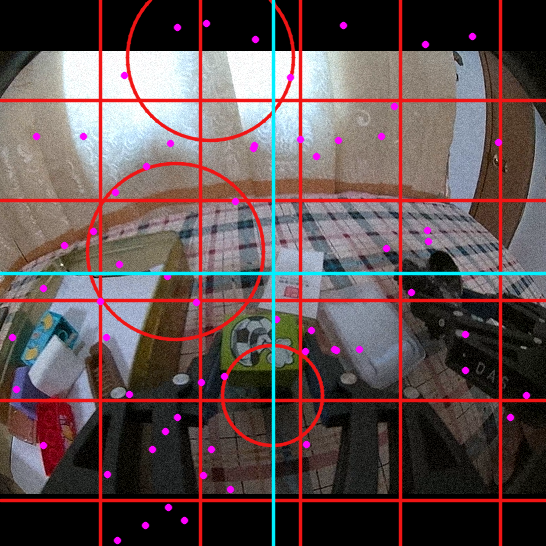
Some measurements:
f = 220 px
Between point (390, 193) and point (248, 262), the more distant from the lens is point (390, 193).
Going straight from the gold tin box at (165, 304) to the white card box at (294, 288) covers ninety-two millimetres.
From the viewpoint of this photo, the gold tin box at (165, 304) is one hundred twenty-eight millimetres away.
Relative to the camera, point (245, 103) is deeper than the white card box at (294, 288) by eighty-two millimetres.
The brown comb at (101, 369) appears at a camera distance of one hundred seven millimetres.
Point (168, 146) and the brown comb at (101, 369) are three hundred seventeen millimetres apart.
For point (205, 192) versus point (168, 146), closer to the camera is point (168, 146).
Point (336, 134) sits two hundred ninety-seven millimetres from the camera.
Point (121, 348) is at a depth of one hundred thirty-seven millimetres.
